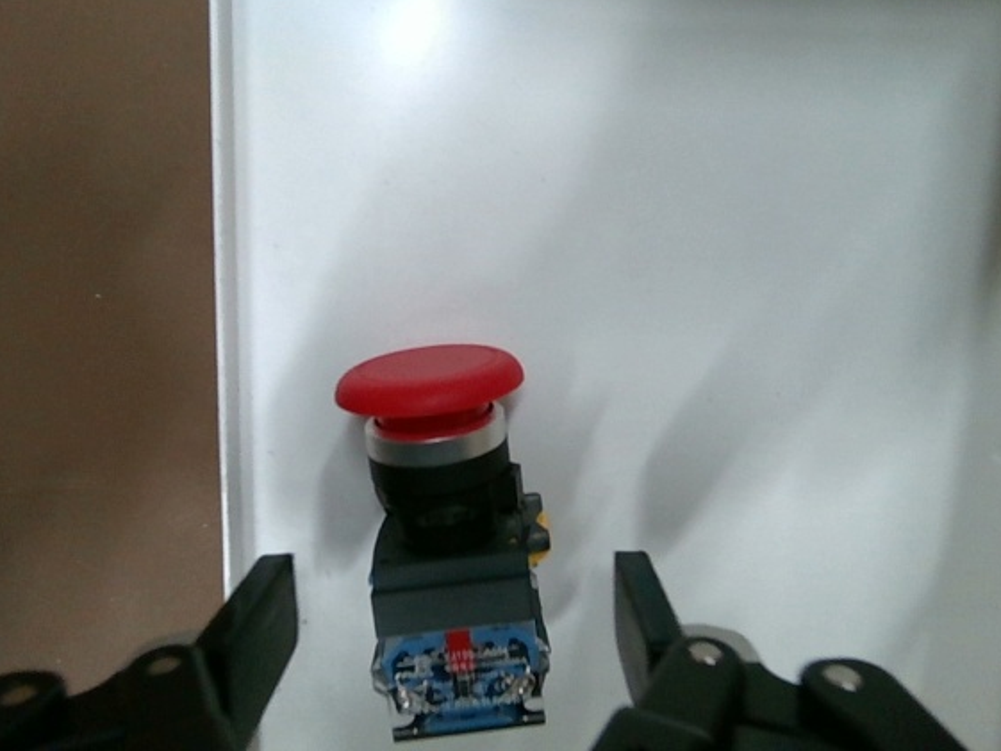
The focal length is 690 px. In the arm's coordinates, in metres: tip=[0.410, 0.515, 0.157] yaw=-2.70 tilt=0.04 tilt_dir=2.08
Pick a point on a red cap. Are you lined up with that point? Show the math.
Red cap: pixel (430, 386)
Spot straight below the gripper: (462, 502)
Error right in the image ~ -0.009 m
Error up in the image ~ 0.035 m
Image right, in the arm's axes = (cos(yaw), sin(yaw)) = (cos(-2.70), sin(-2.70)) = (-0.904, -0.427)
Image up, in the arm's axes = (-sin(yaw), cos(yaw)) = (0.427, -0.904)
Move = error right * image right + error up * image up = -0.009 * (-0.904, -0.427) + 0.035 * (0.427, -0.904) = (0.023, -0.028) m
New position = tip + move = (0.410, 0.515) + (0.023, -0.028) = (0.433, 0.487) m
Length of the move = sqrt(0.023**2 + (-0.028)**2) = 0.036 m
Lined up (within 0.02 m)? 0.036 >= 0.02, so no
